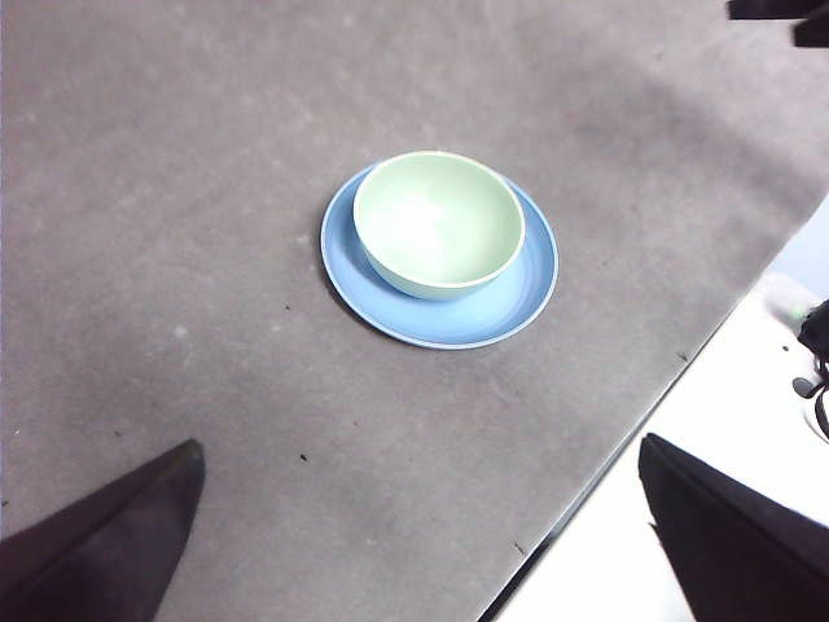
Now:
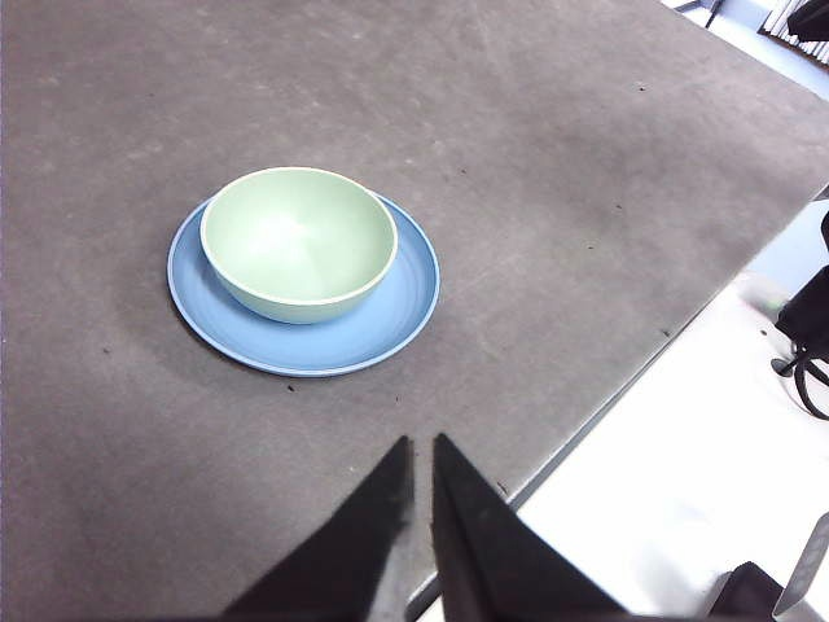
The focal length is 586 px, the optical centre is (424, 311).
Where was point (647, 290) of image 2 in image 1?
[663, 309]
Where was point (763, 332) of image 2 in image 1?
[785, 348]
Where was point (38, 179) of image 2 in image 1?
[29, 240]
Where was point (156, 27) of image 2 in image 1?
[132, 36]
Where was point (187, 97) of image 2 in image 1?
[172, 122]
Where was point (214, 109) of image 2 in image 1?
[202, 134]
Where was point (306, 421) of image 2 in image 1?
[321, 494]
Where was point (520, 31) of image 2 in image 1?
out of view
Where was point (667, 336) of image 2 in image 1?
[685, 360]
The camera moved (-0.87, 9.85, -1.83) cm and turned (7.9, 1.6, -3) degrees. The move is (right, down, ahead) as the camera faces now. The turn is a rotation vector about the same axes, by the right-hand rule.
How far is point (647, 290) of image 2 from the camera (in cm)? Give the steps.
Match in image 1: (663, 309)
Lens distortion: small
Corrected for the turn = (663, 309) rotated by (-7.9, -1.6, 3) degrees = (644, 402)
Parallax in y = 402 - 290 = 112 px
Pixels from centre = 402 - 311 = 91 px
Depth = (focal length · move down - pixels from centre · move ahead) / parallax = (586 · 9.85 - 91 · (-1.83)) / 112 = (5772.1 - (-166.53)) / 112 = 5938.63 / 112 = 53.0 cm
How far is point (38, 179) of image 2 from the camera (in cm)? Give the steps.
Match in image 1: (29, 240)
Lens distortion: small
Corrected for the turn = (29, 240) rotated by (-7.9, -1.6, 3) degrees = (11, 299)
Parallax in y = 299 - 179 = 120 px
Pixels from centre = 299 - 311 = -12 px
Depth = (focal length · move down - pixels from centre · move ahead) / parallax = (586 · 9.85 - (-12) · (-1.83)) / 120 = (5772.1 - 21.96) / 120 = 5750.14 / 120 = 47.9 cm
